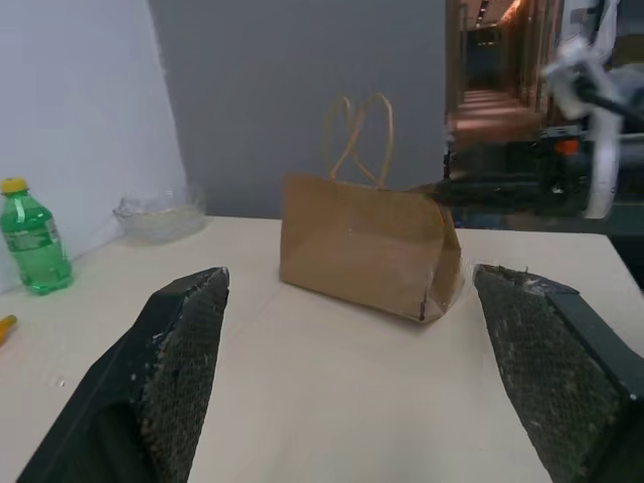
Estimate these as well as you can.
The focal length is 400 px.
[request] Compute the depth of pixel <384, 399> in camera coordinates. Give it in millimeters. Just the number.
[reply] 314
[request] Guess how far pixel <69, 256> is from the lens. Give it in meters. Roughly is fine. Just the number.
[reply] 0.65
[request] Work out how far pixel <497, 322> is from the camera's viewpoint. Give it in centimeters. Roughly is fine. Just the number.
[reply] 9
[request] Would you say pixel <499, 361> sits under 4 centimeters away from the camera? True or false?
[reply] False.
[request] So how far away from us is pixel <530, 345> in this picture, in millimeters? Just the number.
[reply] 78
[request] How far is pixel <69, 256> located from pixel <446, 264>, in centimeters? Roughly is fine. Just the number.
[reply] 60
